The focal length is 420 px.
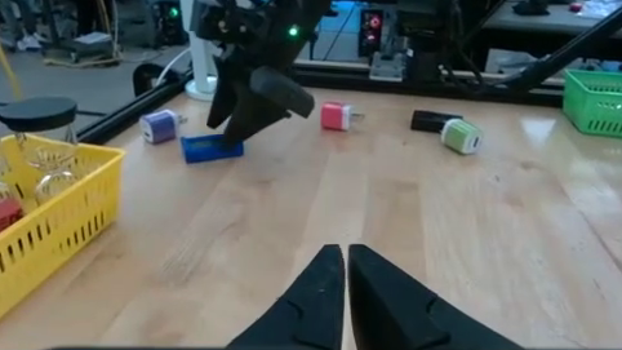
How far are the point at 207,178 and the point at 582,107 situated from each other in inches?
18.31

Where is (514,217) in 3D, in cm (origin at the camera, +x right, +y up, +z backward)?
(17.6, -3.7, -36.3)

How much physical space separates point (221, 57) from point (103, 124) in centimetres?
15.9

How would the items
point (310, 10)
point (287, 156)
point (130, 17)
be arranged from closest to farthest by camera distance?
point (310, 10), point (287, 156), point (130, 17)

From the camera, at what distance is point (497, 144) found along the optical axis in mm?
499

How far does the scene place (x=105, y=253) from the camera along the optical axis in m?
0.303

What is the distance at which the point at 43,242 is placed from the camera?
0.855ft

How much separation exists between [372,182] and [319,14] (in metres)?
0.169

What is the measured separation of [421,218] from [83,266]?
265 mm

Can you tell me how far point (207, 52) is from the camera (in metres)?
0.575

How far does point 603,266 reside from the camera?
1.014 ft

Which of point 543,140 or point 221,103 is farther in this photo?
point 543,140

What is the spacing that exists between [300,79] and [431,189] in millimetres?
350

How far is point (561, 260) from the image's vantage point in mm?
314

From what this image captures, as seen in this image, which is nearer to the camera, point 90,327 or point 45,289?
point 90,327

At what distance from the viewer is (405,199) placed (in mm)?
384

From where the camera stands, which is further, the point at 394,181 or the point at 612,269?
the point at 394,181

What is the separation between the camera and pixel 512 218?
361 mm

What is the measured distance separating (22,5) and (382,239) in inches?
173.49

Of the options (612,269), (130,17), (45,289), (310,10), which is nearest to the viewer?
(45,289)

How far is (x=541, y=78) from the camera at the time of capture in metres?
0.619

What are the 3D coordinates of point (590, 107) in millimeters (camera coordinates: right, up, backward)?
(343, 82, -519)

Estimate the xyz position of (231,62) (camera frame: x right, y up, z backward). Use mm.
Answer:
(-81, 114, -426)
